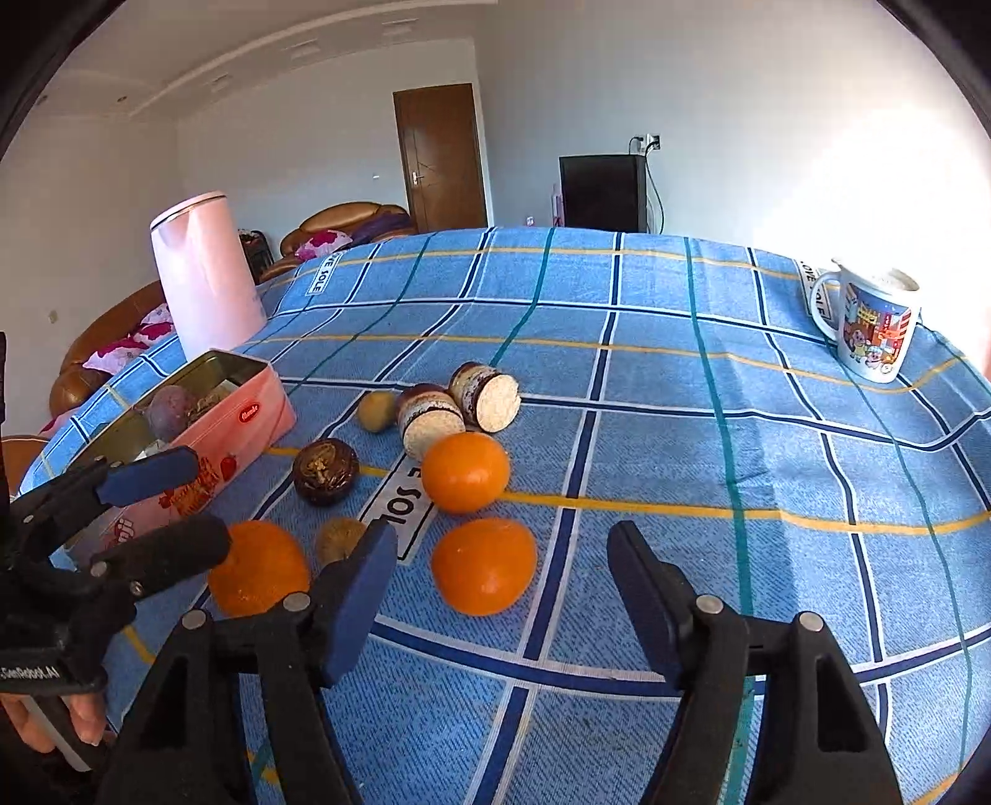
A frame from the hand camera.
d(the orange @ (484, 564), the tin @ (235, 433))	7 in
